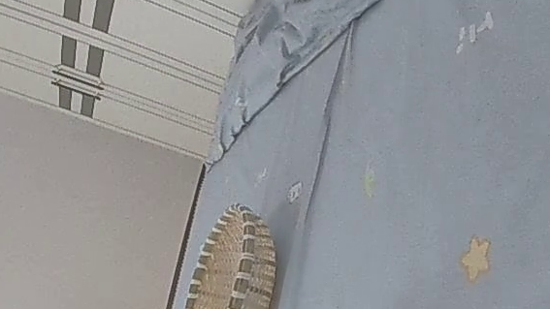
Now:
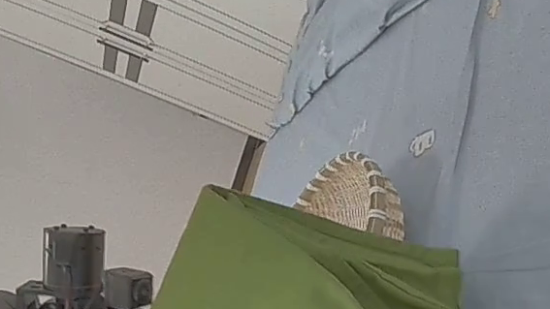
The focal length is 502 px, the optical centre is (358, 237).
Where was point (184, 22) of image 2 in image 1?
[130, 64]
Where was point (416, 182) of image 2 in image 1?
[286, 227]
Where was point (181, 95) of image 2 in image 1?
[133, 127]
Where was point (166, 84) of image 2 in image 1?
[118, 118]
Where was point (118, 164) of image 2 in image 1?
[81, 192]
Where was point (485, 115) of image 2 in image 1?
[327, 174]
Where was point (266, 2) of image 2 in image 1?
[201, 44]
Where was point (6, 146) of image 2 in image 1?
out of view
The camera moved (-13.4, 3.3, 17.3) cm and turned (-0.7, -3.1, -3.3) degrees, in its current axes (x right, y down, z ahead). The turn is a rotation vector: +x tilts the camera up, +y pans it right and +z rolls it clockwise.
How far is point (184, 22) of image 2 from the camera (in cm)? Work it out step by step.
Same point in image 1: (130, 64)
Lens distortion: too large to triangulate
Estimated depth ≈ 179.8 cm
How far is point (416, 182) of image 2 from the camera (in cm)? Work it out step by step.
Same point in image 1: (286, 227)
Lens distortion: small
Corrected for the turn = (286, 227) rotated by (0.7, 3.1, 3.3) degrees = (314, 218)
Shift in x = 314 − 416 = -102 px
Pixels from centre = 314 − 358 = -44 px
Depth = (focal length × move right − pixels from centre × move ahead) ÷ shift = (502 × (-13.4) − (-44) × 17.3) ÷ (-102) = (-6726.8 − (-761.2)) ÷ (-102) = -5965.6 ÷ (-102) = 58.5 cm
